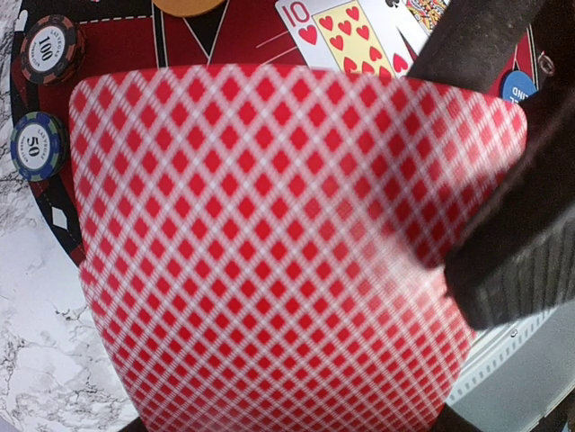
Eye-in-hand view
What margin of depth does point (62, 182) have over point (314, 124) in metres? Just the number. 0.114
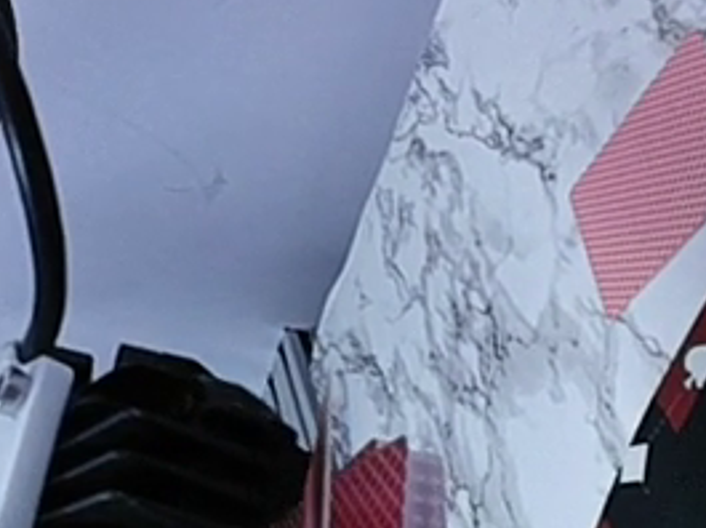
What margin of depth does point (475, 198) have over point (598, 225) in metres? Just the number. 0.097
